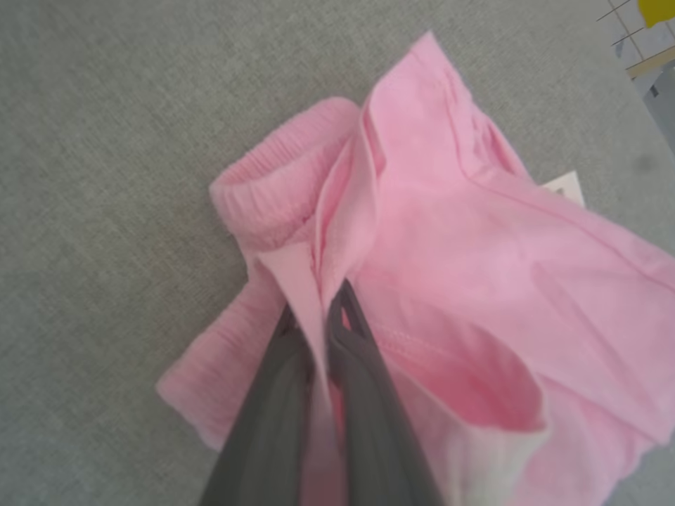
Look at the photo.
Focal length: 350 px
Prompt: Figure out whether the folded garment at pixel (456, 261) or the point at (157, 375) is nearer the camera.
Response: The point at (157, 375)

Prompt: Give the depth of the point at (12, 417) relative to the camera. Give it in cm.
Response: Approx. 10.0 cm

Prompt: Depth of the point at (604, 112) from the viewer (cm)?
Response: Approx. 20.0 cm

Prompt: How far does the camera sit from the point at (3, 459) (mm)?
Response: Approx. 99 mm

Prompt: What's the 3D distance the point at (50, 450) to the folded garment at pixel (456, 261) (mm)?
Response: Approx. 157 mm

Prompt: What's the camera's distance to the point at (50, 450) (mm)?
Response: Approx. 103 mm

